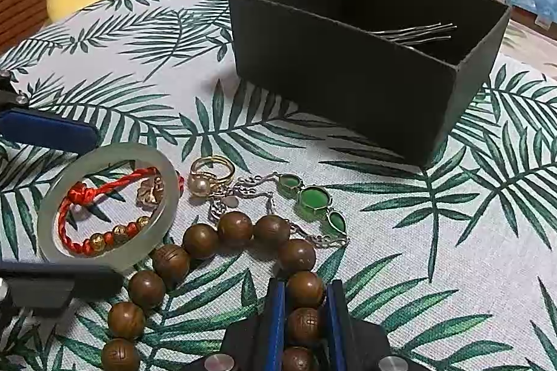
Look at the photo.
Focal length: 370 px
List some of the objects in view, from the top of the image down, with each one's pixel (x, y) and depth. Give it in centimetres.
- gold pearl ring: [200, 183]; 16.2 cm
- red braided bracelet: [80, 194]; 14.9 cm
- green stone silver bracelet: [313, 203]; 15.4 cm

